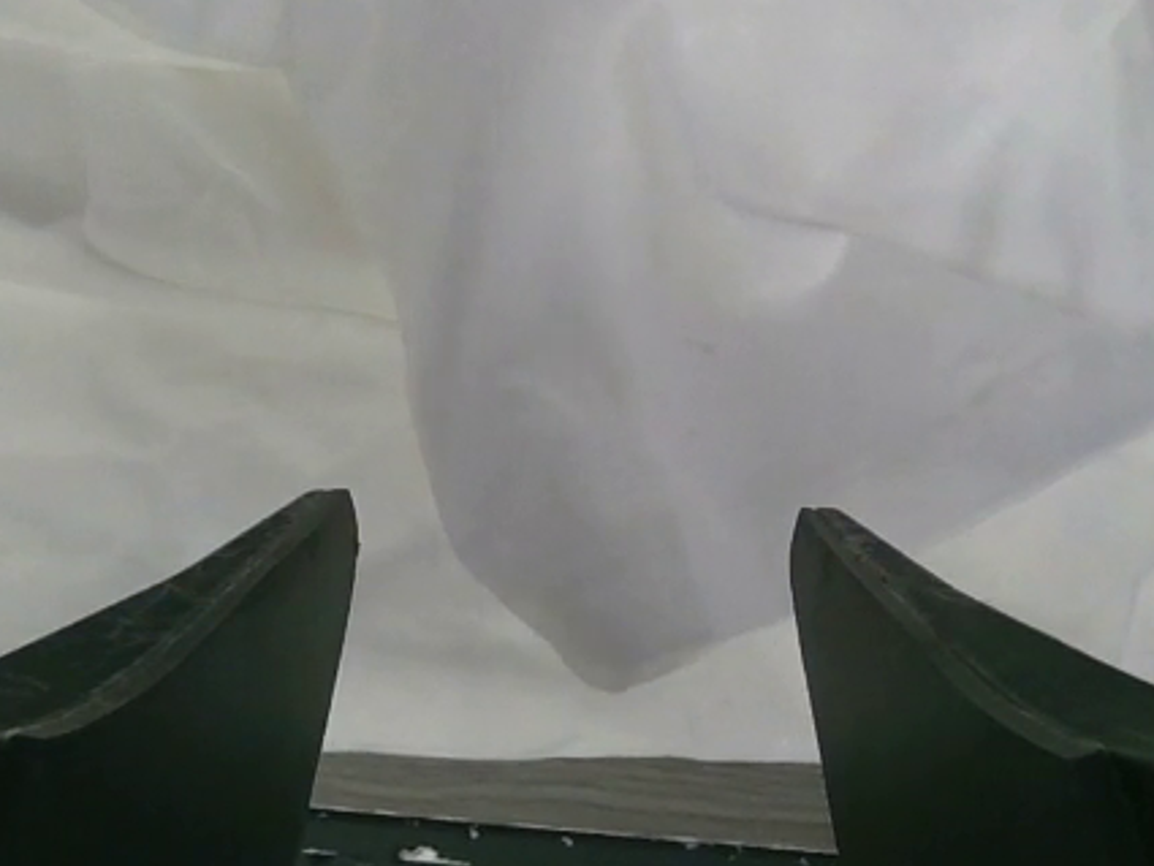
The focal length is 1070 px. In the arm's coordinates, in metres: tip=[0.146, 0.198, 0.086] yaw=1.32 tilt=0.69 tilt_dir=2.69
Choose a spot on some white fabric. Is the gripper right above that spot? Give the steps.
White fabric: pixel (604, 164)
Where the gripper would land: (524, 438)
Error right in the image ≈ 0.019 m
Error up in the image ≈ 0.052 m
Image right, in the arm's axes = (cos(yaw), sin(yaw)) = (cos(1.32), sin(1.32)) = (0.248, 0.969)
Image up, in the arm's axes = (-sin(yaw), cos(yaw)) = (-0.969, 0.248)
Move = error right × image right + error up × image up = 0.019 × (0.248, 0.969) + 0.052 × (-0.969, 0.248) = (-0.046, 0.031) m
New position = tip + move = (0.146, 0.198) + (-0.046, 0.031) = (0.100, 0.229) m
Length of the move = √((-0.046)² + 0.031²) = 0.055 m
Lined up (within 0.02 m)? 0.055 ≥ 0.02, so no
